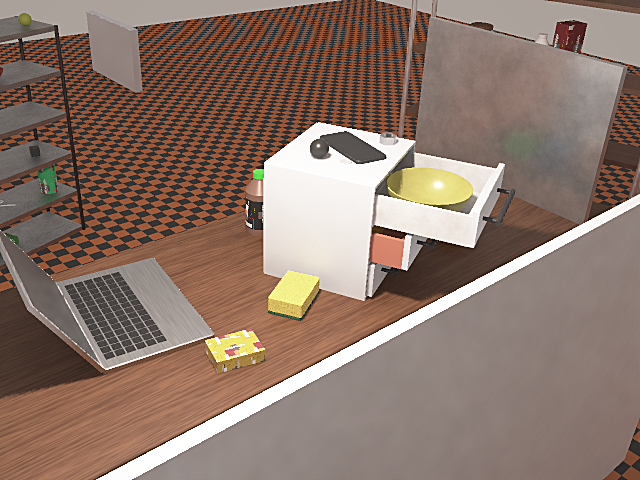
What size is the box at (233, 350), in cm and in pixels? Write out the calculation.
True size ≈ 9.4 cm
Opposite edges: (209, 357), (260, 343)
Size in the image = √((260 − 209)² + (357 − 343)²) = 53 px
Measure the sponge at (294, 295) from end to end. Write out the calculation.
True size ≈ 8.1 cm
Opposite edges: (273, 290), (313, 300)
Size in the image = √((313 − 273)² + (300 − 290)²) = 41 px
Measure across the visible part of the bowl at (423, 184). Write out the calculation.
True size ≈ 17.1 cm
Opposite edges: (387, 177), (471, 195)
Size in the image = √((471 − 387)² + (195 − 177)²) = 86 px
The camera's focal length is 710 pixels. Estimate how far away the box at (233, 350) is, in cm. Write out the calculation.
Distance from the camera = focal length × true size ÷ size in the image = 710 × 9.4 ÷ 53 = 125.9 cm
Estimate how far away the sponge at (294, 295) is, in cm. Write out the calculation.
Distance from the camera = focal length × true size ÷ size in the image = 710 × 8.1 ÷ 41 = 140.3 cm
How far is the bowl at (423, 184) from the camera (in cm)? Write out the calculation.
Distance from the camera = focal length × true size ÷ size in the image = 710 × 17.1 ÷ 86 = 141.2 cm
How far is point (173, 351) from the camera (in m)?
1.264
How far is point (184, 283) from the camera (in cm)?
146.2
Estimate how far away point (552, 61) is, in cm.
169.8
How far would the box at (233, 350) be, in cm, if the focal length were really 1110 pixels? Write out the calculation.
Distance from the camera = focal length × true size ÷ size in the image = 1110 × 9.4 ÷ 53 = 196.9 cm
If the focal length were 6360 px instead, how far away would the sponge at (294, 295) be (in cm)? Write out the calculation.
Distance from the camera = focal length × true size ÷ size in the image = 6360 × 8.1 ÷ 41 = 1256.5 cm
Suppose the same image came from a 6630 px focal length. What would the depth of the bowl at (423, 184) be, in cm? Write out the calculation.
Distance from the camera = focal length × true size ÷ size in the image = 6630 × 17.1 ÷ 86 = 1318.3 cm
